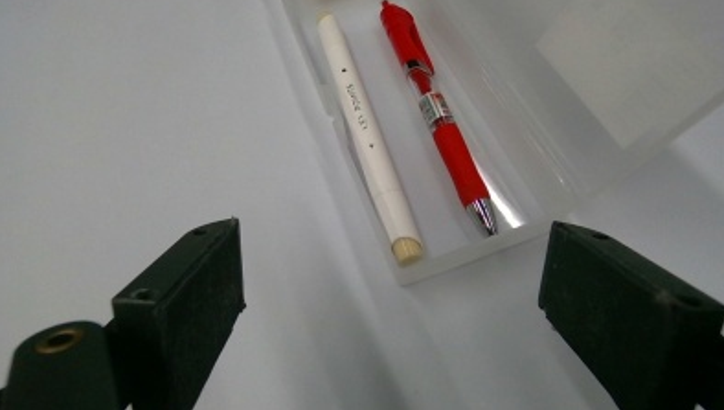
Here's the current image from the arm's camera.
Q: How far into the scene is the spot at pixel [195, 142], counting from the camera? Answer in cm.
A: 20 cm.
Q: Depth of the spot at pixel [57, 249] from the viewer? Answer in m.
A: 0.17 m.
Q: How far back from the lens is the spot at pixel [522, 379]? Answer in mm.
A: 136 mm.
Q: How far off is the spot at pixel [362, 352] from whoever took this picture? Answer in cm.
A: 14 cm.
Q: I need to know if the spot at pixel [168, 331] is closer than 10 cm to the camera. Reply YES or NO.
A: YES.
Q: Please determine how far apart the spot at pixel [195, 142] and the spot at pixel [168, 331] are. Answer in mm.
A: 151 mm.
